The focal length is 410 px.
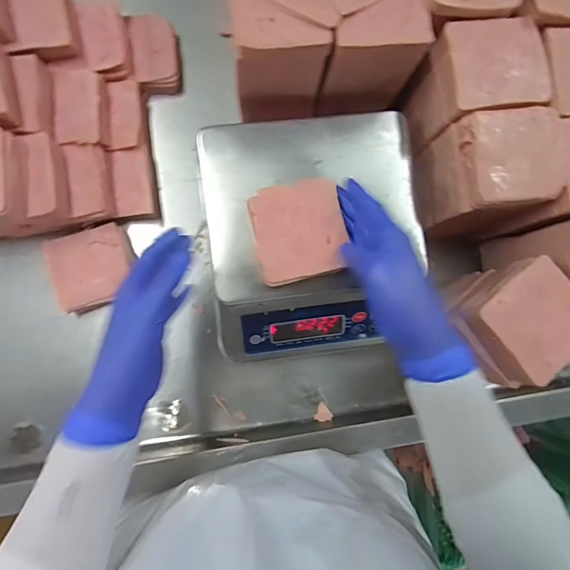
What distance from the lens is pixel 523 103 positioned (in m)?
0.392

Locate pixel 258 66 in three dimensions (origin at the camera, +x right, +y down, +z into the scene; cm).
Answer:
(-2.6, -21.3, 40.4)

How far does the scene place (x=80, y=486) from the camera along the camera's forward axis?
0.999 ft

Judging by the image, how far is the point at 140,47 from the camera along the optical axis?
0.533m

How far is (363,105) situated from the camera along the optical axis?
1.637 ft

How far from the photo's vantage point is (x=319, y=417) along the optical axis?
0.531 meters

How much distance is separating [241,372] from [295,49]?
0.379m

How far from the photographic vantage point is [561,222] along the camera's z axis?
40.7 centimetres

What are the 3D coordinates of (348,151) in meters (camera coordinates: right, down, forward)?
(0.068, -0.143, 0.441)

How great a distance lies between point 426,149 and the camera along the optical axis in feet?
1.543

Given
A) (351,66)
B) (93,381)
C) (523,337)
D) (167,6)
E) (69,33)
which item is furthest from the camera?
(167,6)

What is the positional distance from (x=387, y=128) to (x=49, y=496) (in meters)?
0.451

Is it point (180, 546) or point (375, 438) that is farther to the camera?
point (375, 438)

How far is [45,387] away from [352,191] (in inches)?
17.85

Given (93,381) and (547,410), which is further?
(547,410)

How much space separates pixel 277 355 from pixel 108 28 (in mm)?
443

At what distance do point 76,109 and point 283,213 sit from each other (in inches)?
11.37

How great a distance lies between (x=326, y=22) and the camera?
0.380 metres

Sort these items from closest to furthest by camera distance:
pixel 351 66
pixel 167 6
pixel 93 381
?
pixel 93 381, pixel 351 66, pixel 167 6

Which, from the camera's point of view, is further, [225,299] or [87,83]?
[87,83]

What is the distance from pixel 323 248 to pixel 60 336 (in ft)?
1.226

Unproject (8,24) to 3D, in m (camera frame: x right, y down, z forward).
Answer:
(-0.300, -0.282, 0.448)

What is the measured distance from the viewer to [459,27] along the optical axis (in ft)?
1.298
